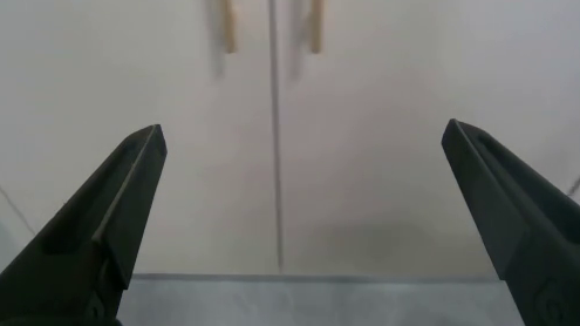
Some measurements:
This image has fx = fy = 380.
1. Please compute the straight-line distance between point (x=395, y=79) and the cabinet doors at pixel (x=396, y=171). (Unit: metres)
approx 0.147 metres
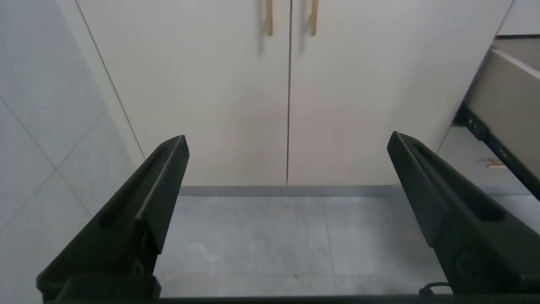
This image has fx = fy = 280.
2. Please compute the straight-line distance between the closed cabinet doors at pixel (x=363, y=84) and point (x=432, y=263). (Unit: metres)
approx 0.566 metres
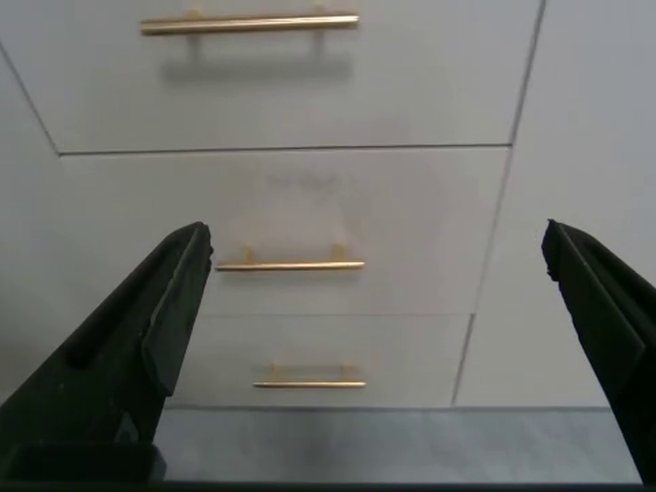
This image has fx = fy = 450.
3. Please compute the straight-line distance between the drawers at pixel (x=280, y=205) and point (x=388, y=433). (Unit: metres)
approx 0.501 metres
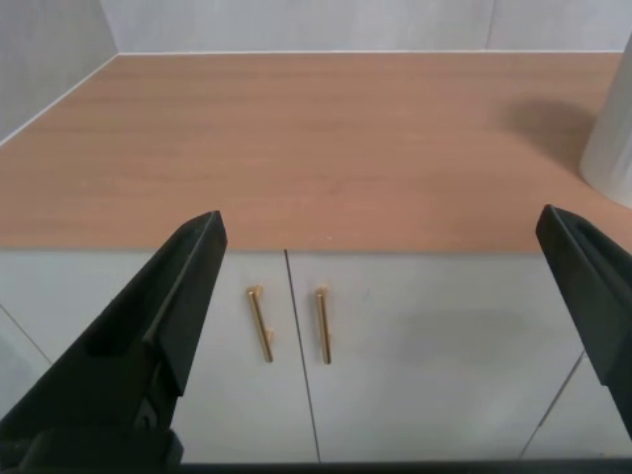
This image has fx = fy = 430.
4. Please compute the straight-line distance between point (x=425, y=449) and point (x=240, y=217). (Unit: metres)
approx 0.696 metres
